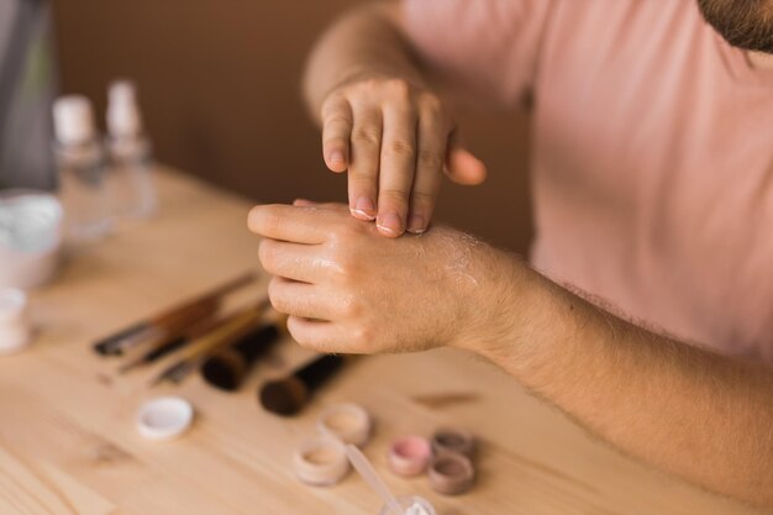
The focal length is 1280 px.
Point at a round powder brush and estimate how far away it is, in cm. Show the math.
Location: (299, 385)
Edge pixels: (264, 408), (342, 357)
Span in pixels = √((342 − 264)² + (408 − 357)²) = 93 px
True span ≈ 5.9 cm
Depth = focal length × true span / span in pixels = 1280 × 5.9 / 93 = 81.2 cm
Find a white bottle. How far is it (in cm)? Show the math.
Location: (80, 169)
Edge pixels: (71, 95), (89, 238)
Span in pixels = √((89 − 71)² + (238 − 95)²) = 144 px
True span ≈ 11.9 cm
Depth = focal length × true span / span in pixels = 1280 × 11.9 / 144 = 105.8 cm
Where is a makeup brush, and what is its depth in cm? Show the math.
Location: (169, 319)
Edge pixels: (98, 352), (256, 276)
Span in pixels = √((256 − 98)² + (352 − 276)²) = 175 px
True span ≈ 12.1 cm
Depth = focal length × true span / span in pixels = 1280 × 12.1 / 175 = 88.5 cm
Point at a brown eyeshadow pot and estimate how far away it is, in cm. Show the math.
Location: (451, 473)
Edge pixels: (427, 474), (474, 473)
Span in pixels = √((474 − 427)² + (474 − 473)²) = 47 px
True span ≈ 2.8 cm
Depth = focal length × true span / span in pixels = 1280 × 2.8 / 47 = 76.3 cm
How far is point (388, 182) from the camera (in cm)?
75.0
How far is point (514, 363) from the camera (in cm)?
73.7
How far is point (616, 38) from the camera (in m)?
0.950
